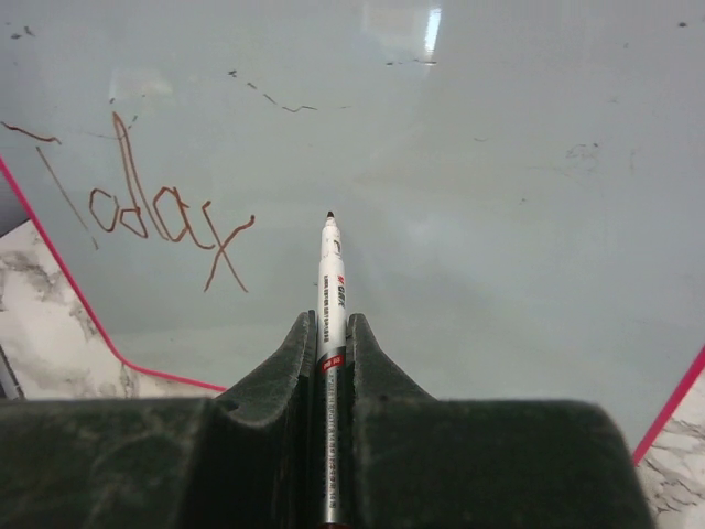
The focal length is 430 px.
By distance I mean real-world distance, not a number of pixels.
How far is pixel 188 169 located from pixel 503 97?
6.39 inches

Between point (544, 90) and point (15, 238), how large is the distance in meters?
0.612

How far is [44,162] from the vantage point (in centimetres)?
26.0

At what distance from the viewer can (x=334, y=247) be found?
170mm

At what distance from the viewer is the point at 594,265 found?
0.198 m

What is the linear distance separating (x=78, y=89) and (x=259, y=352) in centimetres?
19.6

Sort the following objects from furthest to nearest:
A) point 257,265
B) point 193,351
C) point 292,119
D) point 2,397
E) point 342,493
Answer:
point 2,397 > point 193,351 > point 257,265 > point 292,119 > point 342,493

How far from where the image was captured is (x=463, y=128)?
178mm

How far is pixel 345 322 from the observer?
5.46 inches

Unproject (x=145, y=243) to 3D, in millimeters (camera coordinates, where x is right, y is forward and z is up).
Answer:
(-137, 279, 16)

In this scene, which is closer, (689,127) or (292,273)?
(689,127)

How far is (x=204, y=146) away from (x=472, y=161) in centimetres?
13.3

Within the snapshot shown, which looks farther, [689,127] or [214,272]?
[214,272]

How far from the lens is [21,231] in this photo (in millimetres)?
532

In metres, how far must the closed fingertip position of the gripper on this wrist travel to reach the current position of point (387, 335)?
0.122

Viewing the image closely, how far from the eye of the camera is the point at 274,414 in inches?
2.56

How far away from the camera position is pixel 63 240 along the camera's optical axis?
302mm

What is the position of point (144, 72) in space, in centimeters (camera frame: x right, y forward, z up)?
(-10.1, 20.4, 9.3)

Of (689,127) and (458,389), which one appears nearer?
(689,127)

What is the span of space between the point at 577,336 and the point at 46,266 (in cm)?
54.8

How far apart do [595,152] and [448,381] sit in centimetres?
16.5

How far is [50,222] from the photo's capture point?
294 millimetres

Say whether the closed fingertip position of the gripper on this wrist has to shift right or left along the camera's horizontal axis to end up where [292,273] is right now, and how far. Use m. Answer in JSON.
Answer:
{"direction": "left", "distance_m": 0.032}

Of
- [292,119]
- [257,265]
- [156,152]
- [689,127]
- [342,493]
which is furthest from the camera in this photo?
[257,265]

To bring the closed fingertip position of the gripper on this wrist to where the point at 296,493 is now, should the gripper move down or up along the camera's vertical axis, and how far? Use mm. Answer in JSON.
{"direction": "down", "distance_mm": 20}

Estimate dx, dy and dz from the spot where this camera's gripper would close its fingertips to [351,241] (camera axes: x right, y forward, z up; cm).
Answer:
(0.4, 8.1, 3.3)

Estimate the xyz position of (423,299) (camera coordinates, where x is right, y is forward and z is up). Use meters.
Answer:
(0.037, 0.240, -0.017)
